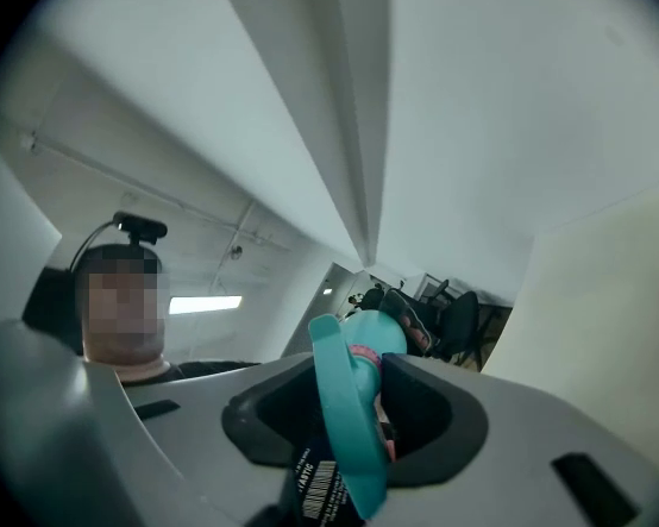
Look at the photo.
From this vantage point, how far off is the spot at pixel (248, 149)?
about 25.0 in

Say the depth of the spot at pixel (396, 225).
about 41.3 in

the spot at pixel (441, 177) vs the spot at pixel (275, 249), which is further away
the spot at pixel (275, 249)

